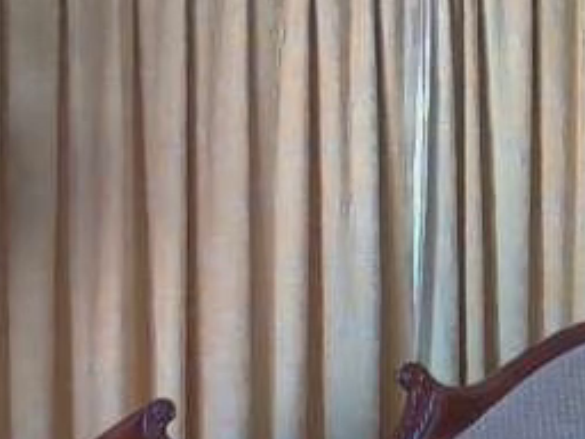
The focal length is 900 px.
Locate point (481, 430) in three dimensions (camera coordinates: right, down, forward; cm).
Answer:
(40.9, 46.7, 203.7)

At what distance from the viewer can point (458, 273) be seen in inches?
104.13

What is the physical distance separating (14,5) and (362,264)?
1229 mm

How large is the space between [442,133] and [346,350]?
66.3cm

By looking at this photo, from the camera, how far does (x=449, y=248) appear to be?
8.674ft

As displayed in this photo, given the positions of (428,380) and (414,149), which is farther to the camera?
(414,149)

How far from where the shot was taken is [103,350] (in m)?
2.498

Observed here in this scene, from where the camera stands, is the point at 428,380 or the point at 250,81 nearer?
the point at 428,380

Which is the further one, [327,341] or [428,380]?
[327,341]

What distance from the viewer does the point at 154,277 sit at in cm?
253.6

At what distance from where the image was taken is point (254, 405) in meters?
2.526

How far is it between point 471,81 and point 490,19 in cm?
18.4

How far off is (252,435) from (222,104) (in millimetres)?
938

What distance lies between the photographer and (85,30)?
102.00 inches

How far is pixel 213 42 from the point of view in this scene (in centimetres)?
262.8

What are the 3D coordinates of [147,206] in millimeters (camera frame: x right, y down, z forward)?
(-411, -36, 2555)

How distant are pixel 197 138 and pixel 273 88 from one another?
0.833ft

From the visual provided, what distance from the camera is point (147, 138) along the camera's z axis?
2.577m

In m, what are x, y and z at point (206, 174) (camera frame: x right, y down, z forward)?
(-0.245, -0.124, 2.583)

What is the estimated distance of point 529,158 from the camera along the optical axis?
2.740m

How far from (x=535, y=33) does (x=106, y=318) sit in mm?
1457
